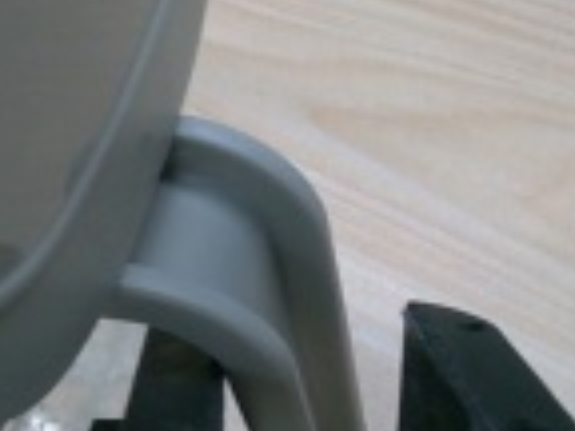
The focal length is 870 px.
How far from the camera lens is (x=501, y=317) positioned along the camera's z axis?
0.592 ft

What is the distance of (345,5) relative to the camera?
0.253 meters

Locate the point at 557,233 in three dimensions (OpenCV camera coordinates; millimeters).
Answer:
(58, 4, 193)

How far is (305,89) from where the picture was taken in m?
0.232

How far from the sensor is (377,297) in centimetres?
18.6

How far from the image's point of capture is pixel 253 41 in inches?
9.70

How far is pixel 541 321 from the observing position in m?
0.179

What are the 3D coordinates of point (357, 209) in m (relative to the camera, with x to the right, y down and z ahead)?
(0.016, -0.001, 0.203)

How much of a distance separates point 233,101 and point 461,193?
6.6 cm

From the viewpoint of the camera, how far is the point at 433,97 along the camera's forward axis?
226 mm

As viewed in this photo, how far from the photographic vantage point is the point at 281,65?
239 millimetres

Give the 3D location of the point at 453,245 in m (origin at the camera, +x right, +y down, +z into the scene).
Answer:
(0.036, 0.007, 0.193)

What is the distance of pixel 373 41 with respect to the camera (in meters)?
0.242
